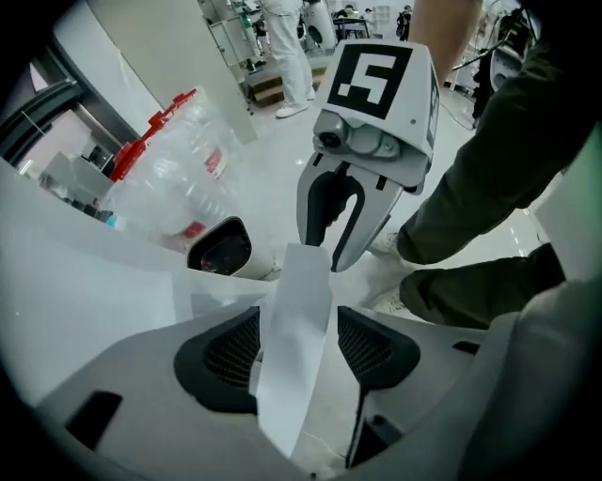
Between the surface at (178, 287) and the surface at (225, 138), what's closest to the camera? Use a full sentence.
Of the two, the surface at (178, 287) and the surface at (225, 138), the one nearest the camera is the surface at (178, 287).

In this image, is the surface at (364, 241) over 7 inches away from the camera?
No

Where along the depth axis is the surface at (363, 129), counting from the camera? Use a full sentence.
From where the picture was taken, the surface at (363, 129) is about 3.5 inches away.

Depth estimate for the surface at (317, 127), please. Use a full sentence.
Looking through the camera, the surface at (317, 127) is about 3.8 inches away.

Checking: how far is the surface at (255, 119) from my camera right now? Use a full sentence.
In camera coordinates, the surface at (255, 119) has a depth of 38.0 inches.

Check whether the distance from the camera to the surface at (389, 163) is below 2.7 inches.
No

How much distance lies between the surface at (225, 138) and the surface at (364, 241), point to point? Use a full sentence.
The surface at (225, 138) and the surface at (364, 241) sit about 34.6 inches from each other.

